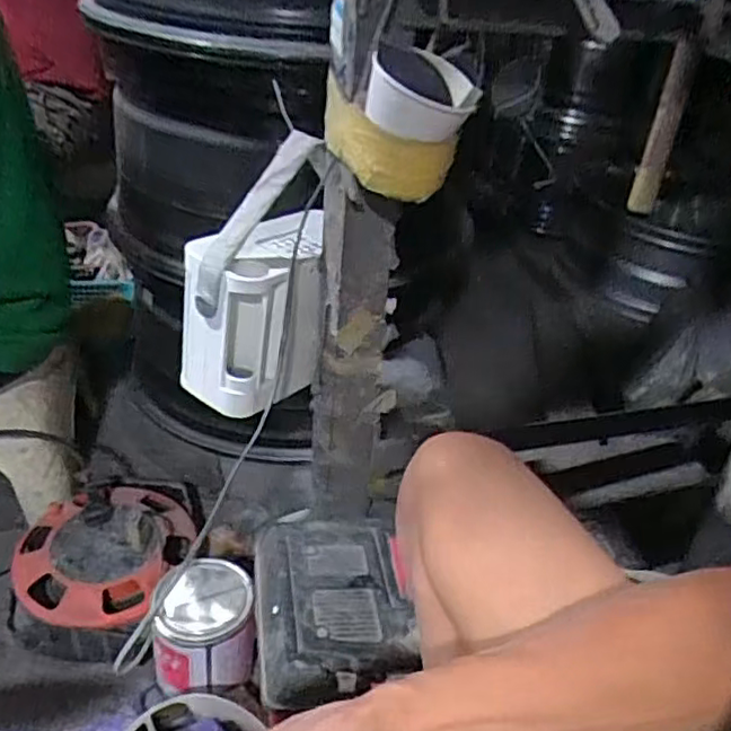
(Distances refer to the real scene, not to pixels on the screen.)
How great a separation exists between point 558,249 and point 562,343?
0.194 m

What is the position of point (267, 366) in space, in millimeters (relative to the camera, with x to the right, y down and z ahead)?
(-96, 1, 691)

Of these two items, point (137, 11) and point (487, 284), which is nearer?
point (137, 11)

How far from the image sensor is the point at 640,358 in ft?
3.897

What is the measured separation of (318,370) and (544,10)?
1.255ft

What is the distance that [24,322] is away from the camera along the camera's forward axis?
0.758 metres

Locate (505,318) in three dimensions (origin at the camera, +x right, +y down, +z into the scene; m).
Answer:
(0.249, -0.083, 1.247)

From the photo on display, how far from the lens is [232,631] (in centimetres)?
69.1

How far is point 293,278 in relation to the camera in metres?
0.662

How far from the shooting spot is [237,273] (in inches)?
24.70

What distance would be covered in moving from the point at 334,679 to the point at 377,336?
311 millimetres

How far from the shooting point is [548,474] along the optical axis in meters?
0.936

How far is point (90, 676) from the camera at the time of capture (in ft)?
2.498

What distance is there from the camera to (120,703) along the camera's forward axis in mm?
736

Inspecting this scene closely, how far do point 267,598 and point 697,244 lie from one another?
0.959 metres

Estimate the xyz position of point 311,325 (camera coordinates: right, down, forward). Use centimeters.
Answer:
(-5.4, -4.1, 71.2)

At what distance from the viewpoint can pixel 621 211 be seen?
1305mm

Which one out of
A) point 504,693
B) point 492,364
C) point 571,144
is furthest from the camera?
point 571,144

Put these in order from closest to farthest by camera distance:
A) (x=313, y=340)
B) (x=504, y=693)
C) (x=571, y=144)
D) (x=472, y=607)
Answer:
(x=504, y=693), (x=472, y=607), (x=313, y=340), (x=571, y=144)

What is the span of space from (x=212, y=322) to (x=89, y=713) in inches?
17.01

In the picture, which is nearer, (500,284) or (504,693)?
(504,693)

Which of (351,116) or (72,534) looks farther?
(72,534)

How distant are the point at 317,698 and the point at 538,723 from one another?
255 mm
